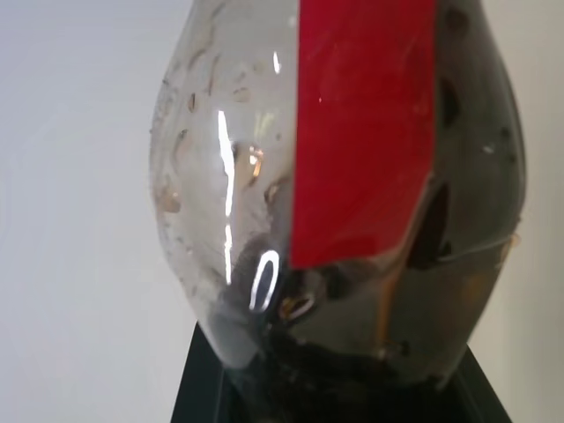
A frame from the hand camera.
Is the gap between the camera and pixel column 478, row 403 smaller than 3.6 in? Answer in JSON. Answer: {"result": true}
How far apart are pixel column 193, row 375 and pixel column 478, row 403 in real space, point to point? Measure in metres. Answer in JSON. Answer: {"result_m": 0.053}
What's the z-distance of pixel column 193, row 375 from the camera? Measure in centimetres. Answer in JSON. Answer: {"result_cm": 6.4}
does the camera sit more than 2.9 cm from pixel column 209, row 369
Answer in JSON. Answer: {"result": true}
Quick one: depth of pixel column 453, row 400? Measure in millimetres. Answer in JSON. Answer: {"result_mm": 65}
